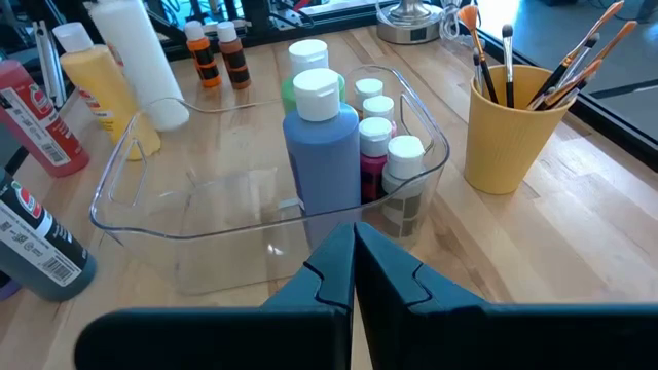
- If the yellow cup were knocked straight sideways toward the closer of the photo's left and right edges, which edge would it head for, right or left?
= right
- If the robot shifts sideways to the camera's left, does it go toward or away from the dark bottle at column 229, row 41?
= toward
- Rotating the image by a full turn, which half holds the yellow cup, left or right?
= right
